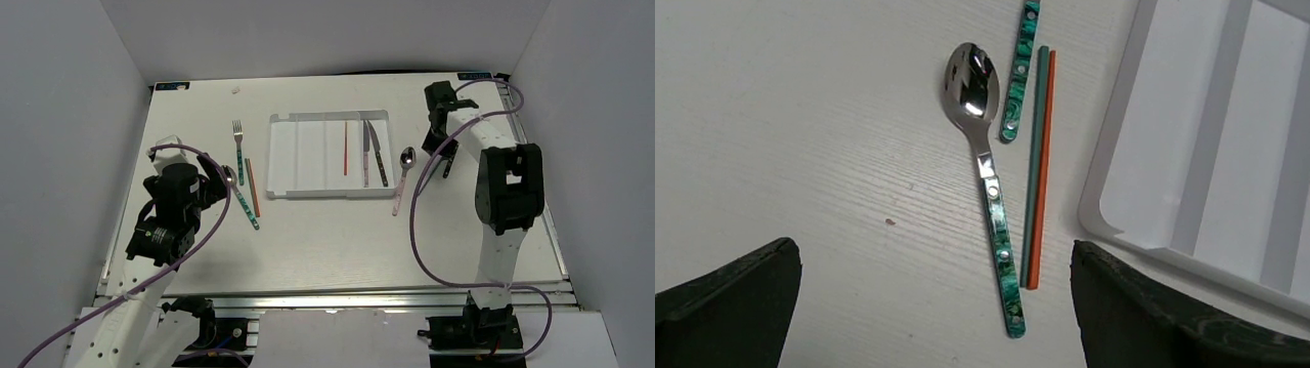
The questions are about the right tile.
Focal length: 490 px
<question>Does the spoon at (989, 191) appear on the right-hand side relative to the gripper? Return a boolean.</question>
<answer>true</answer>
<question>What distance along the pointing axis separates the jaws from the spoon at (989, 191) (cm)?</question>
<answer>It's 14.7 cm.</answer>
